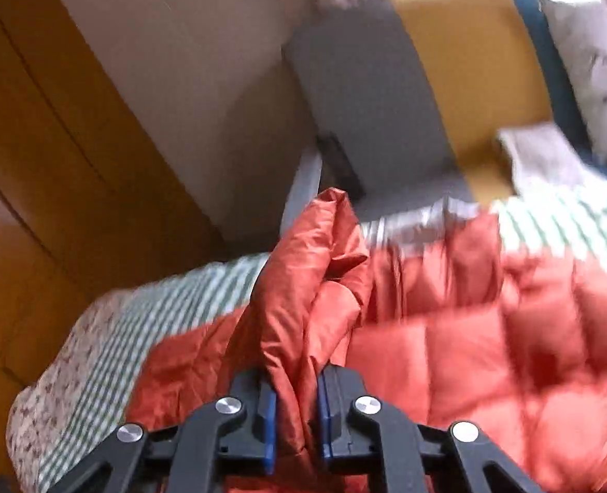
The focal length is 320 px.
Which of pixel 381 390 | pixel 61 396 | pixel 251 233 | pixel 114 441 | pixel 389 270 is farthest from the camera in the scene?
pixel 251 233

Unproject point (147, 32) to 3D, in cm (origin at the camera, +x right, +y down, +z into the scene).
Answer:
(-66.2, -94.9, 106.1)

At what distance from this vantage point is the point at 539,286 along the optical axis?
230mm

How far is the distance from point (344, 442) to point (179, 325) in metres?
0.52

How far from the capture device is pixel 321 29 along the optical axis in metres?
0.81

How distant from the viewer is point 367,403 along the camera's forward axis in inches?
3.06

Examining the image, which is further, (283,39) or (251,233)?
(251,233)

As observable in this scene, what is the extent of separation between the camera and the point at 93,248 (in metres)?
1.02

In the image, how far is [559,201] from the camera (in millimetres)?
338

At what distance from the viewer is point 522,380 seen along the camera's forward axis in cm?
19.0

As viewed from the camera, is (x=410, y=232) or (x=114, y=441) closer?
(x=114, y=441)

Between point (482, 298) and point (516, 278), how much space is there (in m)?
0.04

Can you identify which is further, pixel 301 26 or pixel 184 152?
pixel 184 152

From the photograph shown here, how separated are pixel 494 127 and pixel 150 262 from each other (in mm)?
1374

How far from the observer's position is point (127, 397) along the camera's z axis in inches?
17.36

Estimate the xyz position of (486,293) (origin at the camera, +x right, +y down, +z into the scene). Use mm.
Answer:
(171, 41, 265)

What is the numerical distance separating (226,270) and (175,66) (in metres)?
1.09

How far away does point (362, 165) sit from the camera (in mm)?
975

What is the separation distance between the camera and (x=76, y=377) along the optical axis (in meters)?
0.55

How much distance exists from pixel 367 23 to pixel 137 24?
1.00 meters

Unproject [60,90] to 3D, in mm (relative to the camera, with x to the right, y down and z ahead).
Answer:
(-1007, -682, 950)

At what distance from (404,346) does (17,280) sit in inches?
42.31

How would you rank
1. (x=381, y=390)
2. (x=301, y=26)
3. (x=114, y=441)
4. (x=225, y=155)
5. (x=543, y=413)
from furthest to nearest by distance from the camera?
1. (x=225, y=155)
2. (x=301, y=26)
3. (x=381, y=390)
4. (x=543, y=413)
5. (x=114, y=441)
